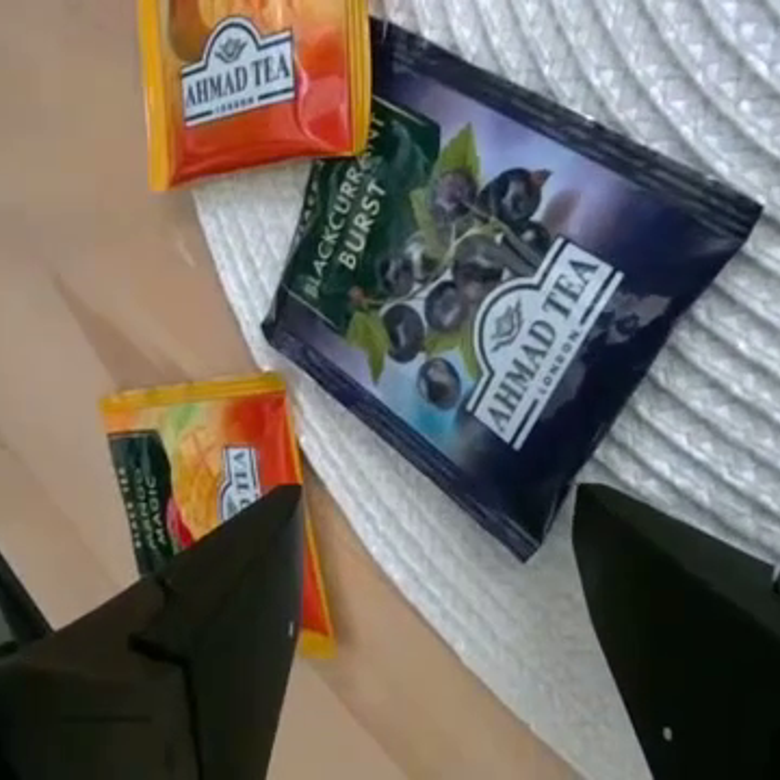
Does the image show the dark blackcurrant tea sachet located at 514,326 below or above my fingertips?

above

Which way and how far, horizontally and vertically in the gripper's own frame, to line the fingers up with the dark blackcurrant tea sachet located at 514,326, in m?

right: 0.011, up: 0.025

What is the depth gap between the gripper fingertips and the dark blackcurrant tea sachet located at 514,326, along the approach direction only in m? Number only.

0.017

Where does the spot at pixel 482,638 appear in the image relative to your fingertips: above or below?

below

